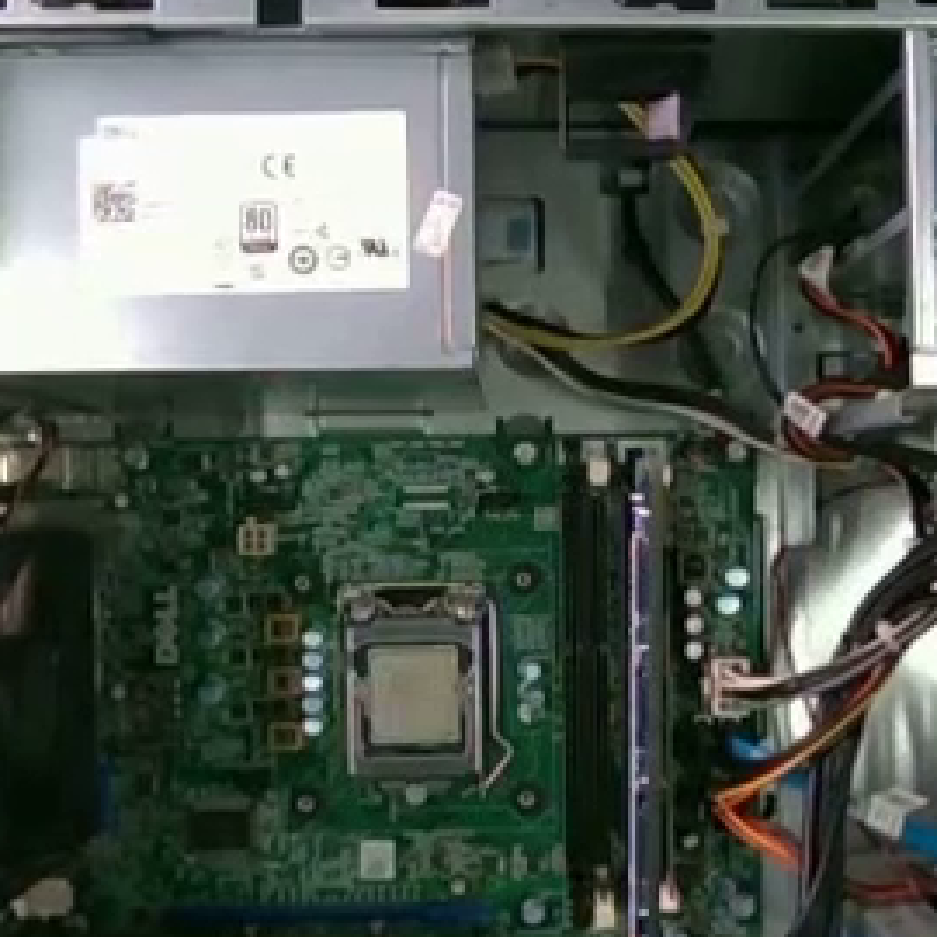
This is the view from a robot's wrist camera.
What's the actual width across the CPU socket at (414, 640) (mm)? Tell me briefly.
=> The width of the CPU socket at (414, 640) is 50 millimetres.
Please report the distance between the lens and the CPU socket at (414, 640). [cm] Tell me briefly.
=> The CPU socket at (414, 640) sits 46.7 centimetres from the camera.
